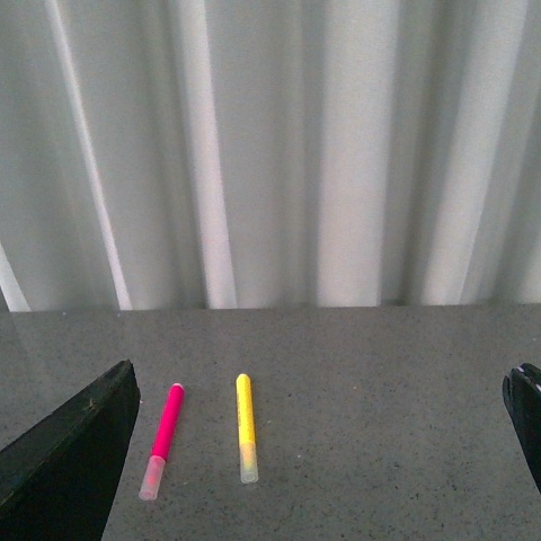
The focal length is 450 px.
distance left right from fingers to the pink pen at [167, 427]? left: 12.0 cm
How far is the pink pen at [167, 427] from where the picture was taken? 44.6 cm
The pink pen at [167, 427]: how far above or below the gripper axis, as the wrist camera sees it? down: 28.4 cm
